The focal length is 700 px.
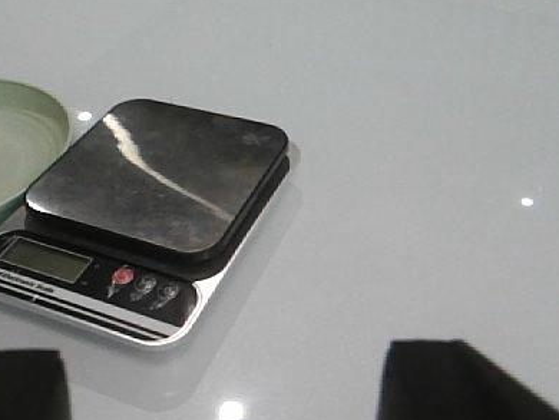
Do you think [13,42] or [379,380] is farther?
[13,42]

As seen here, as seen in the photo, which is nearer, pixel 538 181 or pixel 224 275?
pixel 224 275

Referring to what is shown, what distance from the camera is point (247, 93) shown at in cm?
60.8

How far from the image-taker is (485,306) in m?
0.42

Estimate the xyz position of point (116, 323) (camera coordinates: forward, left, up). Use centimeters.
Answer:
(37.0, 8.7, -6.0)

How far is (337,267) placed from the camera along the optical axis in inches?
17.43

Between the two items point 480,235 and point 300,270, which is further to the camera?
point 480,235

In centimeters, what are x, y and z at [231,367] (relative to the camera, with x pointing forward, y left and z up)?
(38.0, 2.6, -8.5)

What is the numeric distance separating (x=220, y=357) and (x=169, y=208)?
0.314ft

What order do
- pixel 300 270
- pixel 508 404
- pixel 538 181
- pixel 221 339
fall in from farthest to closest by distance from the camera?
pixel 538 181
pixel 300 270
pixel 221 339
pixel 508 404

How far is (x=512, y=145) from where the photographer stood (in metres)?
0.55

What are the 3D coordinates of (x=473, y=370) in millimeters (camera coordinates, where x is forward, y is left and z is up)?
(116, -30, -25)

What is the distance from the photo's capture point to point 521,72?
0.64 m

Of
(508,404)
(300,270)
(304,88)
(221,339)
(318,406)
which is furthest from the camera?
(304,88)

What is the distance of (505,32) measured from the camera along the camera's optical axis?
27.53 inches

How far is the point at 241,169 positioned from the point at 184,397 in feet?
0.50

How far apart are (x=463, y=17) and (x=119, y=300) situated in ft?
1.63

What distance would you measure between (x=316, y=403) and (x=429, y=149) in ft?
0.81

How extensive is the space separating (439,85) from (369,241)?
218 mm

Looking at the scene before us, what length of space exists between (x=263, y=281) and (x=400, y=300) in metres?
0.08

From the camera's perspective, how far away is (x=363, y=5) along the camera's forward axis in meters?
0.75

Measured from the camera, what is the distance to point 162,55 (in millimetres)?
663

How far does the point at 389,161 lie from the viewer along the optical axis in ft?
1.74
